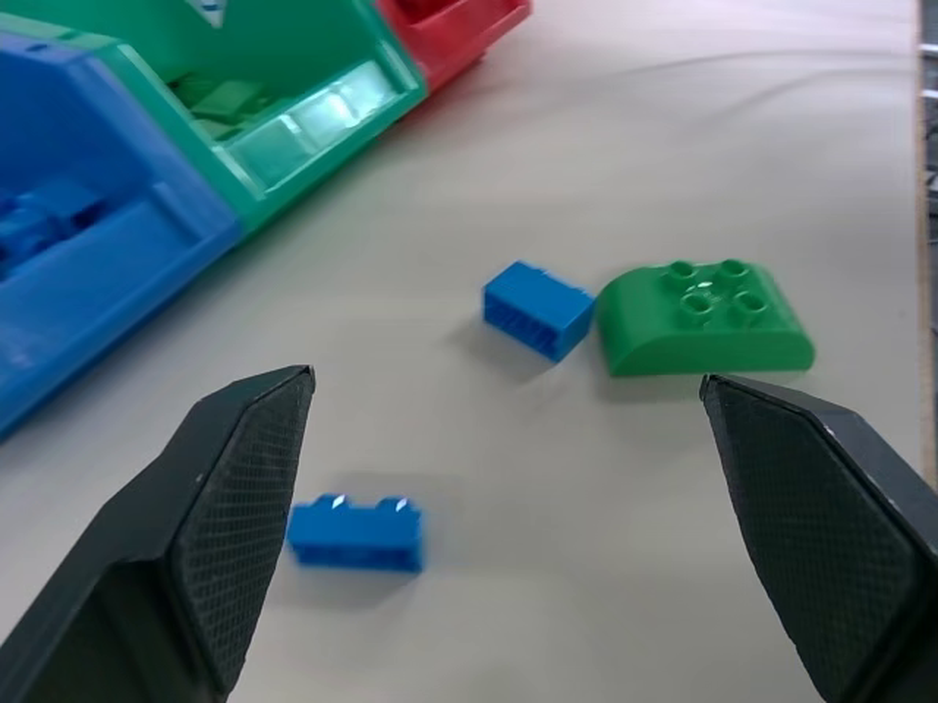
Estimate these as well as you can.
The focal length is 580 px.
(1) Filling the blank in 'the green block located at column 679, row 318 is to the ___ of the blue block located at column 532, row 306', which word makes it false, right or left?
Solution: left
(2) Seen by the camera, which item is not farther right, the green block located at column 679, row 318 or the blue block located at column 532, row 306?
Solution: the blue block
